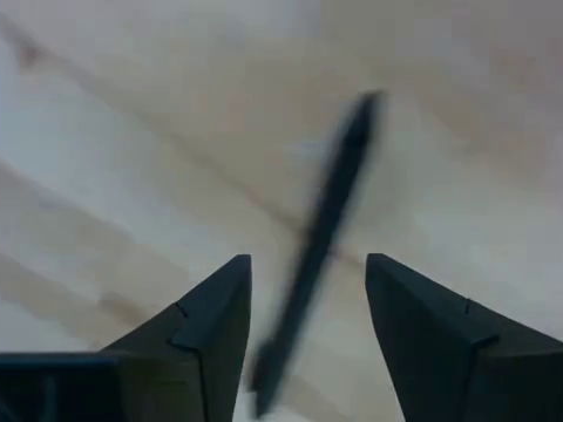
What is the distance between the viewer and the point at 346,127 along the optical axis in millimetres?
106

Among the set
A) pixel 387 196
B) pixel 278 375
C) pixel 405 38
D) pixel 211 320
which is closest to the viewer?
pixel 211 320

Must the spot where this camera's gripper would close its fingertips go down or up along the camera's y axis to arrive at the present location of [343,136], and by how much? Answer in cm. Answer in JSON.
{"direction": "up", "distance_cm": 3.9}

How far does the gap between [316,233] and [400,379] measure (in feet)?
0.17

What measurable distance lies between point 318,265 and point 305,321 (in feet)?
0.09

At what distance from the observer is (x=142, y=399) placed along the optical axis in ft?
0.12

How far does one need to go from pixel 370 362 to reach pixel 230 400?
0.08 m

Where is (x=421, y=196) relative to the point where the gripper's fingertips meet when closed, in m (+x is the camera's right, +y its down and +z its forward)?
(0.031, -0.022, 0.002)

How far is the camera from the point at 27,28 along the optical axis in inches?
4.21

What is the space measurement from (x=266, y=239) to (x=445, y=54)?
0.07m

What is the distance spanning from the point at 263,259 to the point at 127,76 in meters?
0.07

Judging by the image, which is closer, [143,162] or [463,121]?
[463,121]

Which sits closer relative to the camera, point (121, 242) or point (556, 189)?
point (556, 189)

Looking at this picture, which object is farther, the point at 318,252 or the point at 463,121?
the point at 318,252

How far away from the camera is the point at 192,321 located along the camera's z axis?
0.218 feet

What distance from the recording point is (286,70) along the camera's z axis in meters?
0.10

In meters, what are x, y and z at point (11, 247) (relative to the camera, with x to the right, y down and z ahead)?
(-0.108, 0.015, 0.151)

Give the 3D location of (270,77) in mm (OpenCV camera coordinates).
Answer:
(-3, -36, 102)

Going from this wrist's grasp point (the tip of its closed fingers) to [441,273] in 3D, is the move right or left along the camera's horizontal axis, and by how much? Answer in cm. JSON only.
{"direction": "right", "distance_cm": 4.1}

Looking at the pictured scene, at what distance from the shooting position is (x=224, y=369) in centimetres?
7.2

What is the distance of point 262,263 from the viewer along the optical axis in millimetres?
134

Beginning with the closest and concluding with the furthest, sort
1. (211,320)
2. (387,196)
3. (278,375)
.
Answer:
(211,320) < (387,196) < (278,375)

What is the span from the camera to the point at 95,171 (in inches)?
4.99

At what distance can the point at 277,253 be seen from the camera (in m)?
0.13

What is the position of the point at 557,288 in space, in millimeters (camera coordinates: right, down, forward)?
(86, 24, 119)

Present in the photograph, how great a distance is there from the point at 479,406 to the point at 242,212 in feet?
0.28

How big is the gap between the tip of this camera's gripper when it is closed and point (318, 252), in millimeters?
19
